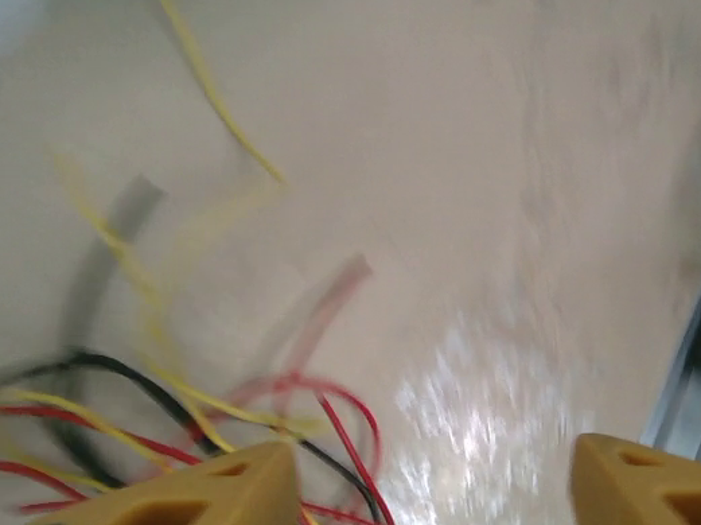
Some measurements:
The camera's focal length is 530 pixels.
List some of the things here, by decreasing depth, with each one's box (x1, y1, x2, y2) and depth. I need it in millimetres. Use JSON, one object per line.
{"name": "red wire", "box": [239, 372, 382, 514], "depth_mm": 243}
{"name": "red wire", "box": [0, 405, 200, 464], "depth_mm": 206}
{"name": "yellow wire", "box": [0, 389, 172, 471], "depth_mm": 204}
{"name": "red wire", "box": [0, 462, 87, 502], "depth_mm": 196}

